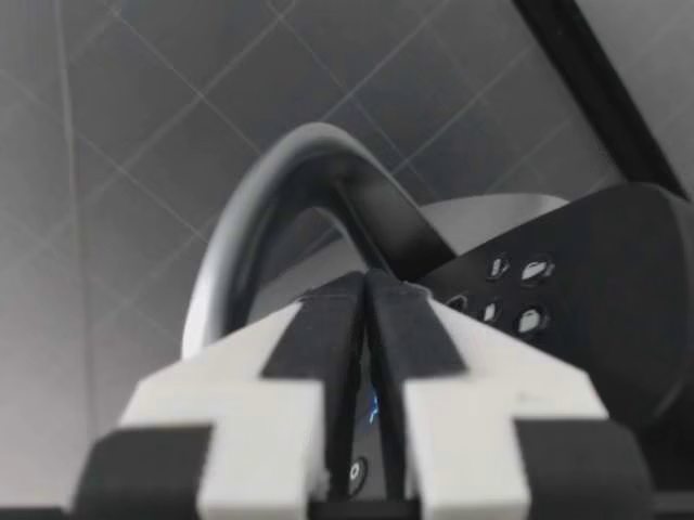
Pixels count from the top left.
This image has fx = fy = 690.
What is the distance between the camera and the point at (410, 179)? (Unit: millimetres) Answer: about 355 mm
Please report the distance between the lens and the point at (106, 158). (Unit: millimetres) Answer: about 307 mm
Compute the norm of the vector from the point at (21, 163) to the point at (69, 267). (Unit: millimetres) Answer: about 53 mm
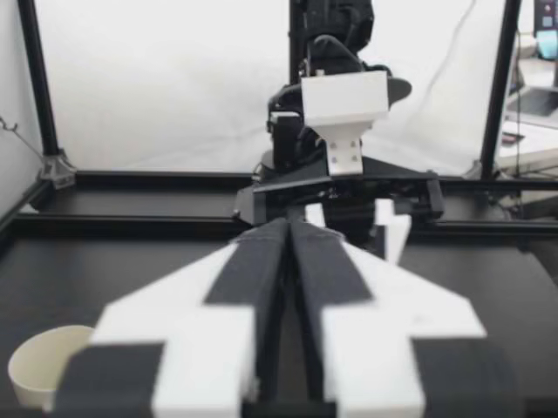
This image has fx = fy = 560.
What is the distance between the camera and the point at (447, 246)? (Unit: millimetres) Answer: about 731 mm
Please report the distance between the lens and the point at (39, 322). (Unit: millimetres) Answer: about 568 mm
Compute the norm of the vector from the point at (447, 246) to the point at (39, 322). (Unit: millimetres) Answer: about 493 mm
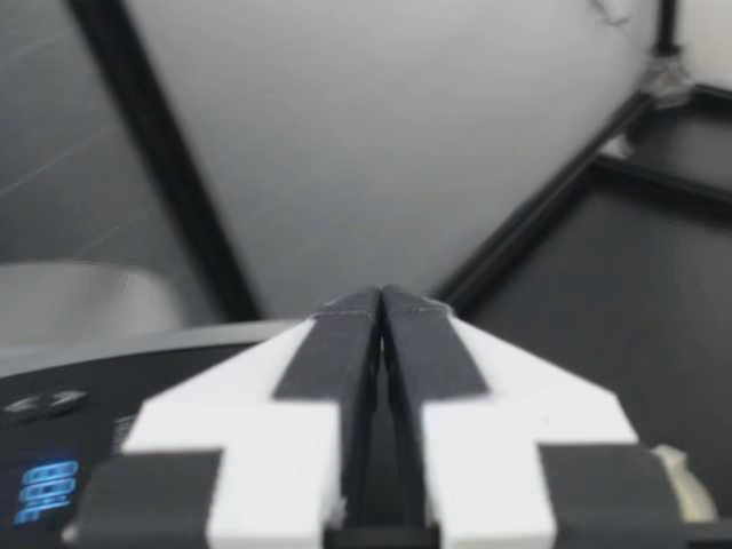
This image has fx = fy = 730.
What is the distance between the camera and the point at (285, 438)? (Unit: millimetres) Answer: about 62 mm
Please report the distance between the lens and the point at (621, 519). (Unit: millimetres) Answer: about 54 mm
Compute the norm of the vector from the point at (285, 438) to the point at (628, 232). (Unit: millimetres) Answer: about 569 mm
